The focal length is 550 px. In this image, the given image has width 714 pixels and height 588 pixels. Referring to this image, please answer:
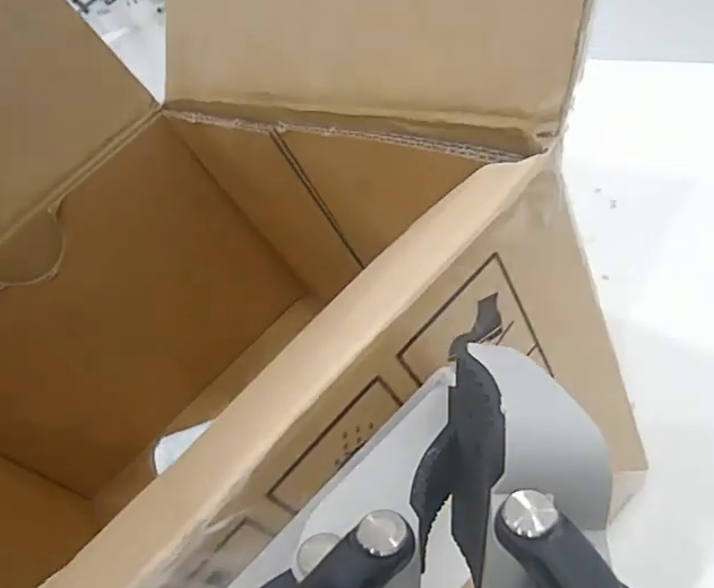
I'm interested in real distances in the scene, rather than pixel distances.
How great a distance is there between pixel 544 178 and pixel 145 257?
0.984ft

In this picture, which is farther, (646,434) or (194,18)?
(194,18)

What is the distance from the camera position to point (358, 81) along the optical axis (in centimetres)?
19.5

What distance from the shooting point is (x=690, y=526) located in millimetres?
186

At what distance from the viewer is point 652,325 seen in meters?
0.263

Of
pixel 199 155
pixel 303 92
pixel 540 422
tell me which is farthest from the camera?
pixel 199 155

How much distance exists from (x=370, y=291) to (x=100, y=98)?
0.878 ft

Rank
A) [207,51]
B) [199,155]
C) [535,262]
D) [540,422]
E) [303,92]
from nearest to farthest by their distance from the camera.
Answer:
1. [540,422]
2. [535,262]
3. [303,92]
4. [207,51]
5. [199,155]

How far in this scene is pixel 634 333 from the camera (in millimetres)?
267

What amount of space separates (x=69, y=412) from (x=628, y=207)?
377 millimetres

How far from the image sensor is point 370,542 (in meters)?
0.079

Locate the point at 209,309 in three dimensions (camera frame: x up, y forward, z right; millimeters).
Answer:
(-14, 397, -103)

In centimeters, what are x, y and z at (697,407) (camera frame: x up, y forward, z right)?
(-5.0, 21.9, 15.0)

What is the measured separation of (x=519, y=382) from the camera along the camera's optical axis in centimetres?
9.1

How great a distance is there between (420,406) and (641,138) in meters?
0.339

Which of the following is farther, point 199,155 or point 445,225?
point 199,155

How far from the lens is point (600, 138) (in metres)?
0.395

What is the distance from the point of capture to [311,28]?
0.216 meters

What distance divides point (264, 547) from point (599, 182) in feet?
1.085

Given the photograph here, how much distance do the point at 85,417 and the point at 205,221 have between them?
14.9 cm

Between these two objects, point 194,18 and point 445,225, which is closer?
point 445,225

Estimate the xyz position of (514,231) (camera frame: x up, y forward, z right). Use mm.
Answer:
(13, 120, 33)

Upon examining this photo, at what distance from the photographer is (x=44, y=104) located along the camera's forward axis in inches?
12.79
